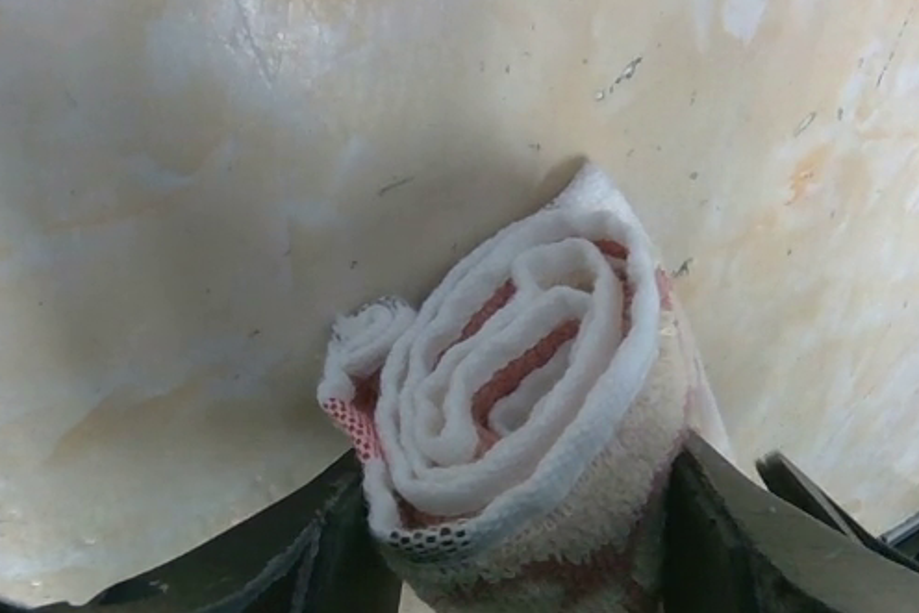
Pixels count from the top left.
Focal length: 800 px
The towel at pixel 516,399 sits 3.3 centimetres from the gripper's fingertips.
